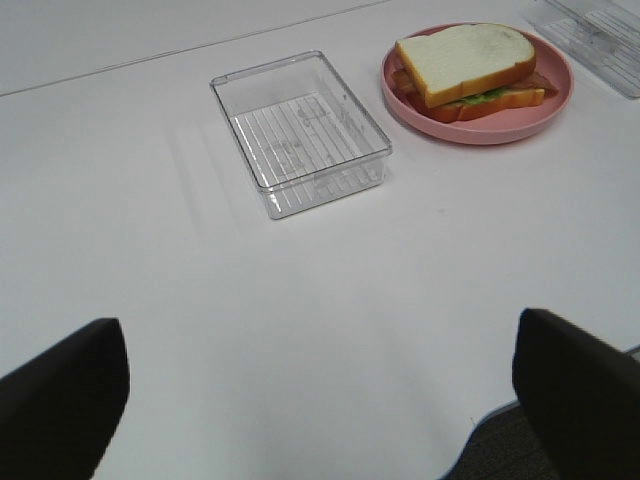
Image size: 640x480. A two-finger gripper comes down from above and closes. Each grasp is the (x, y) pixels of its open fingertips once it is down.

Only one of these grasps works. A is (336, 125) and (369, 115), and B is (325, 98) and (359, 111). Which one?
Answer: A

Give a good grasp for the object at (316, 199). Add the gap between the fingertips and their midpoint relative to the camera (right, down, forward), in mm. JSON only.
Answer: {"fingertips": [[319, 111], [372, 111]], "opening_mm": 58, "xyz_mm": [30, -118, 544]}

